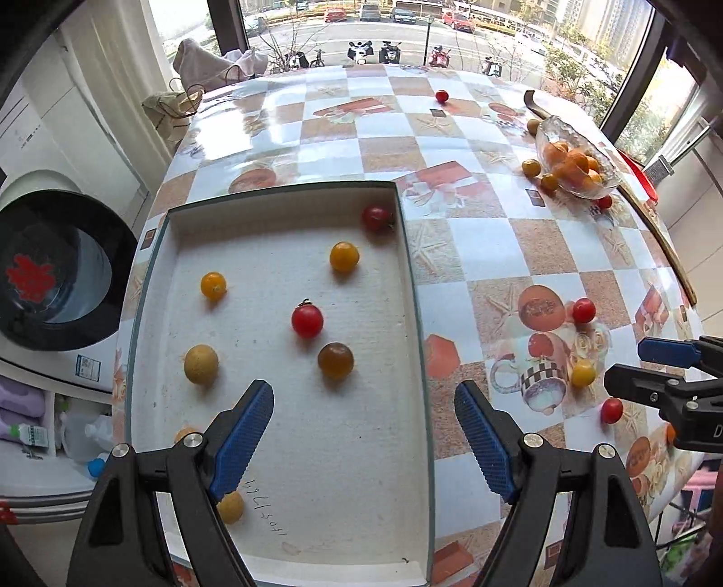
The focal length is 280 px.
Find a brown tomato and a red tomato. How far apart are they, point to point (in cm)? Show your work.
Brown tomato: at (335, 360), depth ≈ 16.8 cm
Red tomato: at (307, 319), depth ≈ 17.8 cm
Gap in the image plane ≈ 3.1 cm
Depth gap = 17.8 − 16.8 = 1.0 cm
Distance = √(gap in the image plane² + depth gap²) = √(3.1² + 1.0²) = 3.3 cm
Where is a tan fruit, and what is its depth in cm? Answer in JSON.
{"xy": [231, 507], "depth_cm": 13.0}
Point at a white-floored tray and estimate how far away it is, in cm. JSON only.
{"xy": [411, 316], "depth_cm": 17.7}
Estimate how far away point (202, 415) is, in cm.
17.0
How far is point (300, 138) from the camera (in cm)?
28.1
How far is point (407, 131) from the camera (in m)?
0.284
